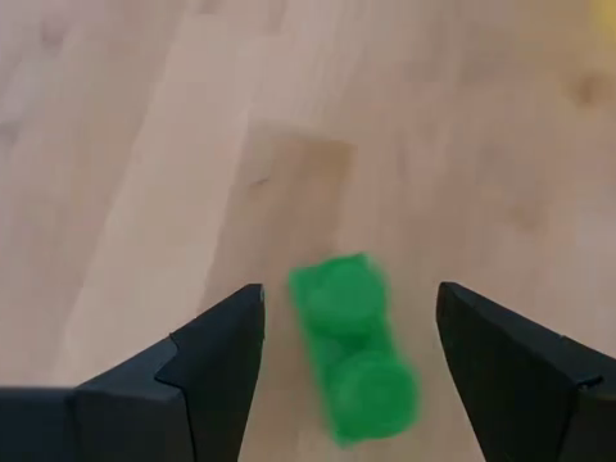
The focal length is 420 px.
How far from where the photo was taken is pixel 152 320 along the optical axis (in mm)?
159

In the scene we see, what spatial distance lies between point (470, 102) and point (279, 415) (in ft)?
0.55

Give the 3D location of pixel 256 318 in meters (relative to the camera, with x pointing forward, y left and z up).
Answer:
(0.095, 0.012, -0.020)

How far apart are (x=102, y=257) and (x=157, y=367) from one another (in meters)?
0.12

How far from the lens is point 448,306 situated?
0.10 m

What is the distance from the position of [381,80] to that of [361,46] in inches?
0.82

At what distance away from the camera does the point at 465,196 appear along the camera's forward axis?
189 millimetres

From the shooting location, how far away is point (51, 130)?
0.577 ft

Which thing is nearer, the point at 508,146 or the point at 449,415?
the point at 449,415

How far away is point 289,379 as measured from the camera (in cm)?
15.8

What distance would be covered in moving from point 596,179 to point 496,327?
168mm

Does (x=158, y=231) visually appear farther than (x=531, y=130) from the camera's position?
No

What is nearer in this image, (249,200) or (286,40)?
(249,200)

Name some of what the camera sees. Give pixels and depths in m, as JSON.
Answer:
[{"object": "small green block", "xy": [350, 347], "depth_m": 0.136}]

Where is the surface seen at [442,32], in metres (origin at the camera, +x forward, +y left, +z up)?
(0.215, -0.070, 0.103)

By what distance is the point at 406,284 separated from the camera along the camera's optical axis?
0.17 metres

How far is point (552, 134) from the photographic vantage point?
204 mm

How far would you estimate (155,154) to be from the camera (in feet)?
0.58
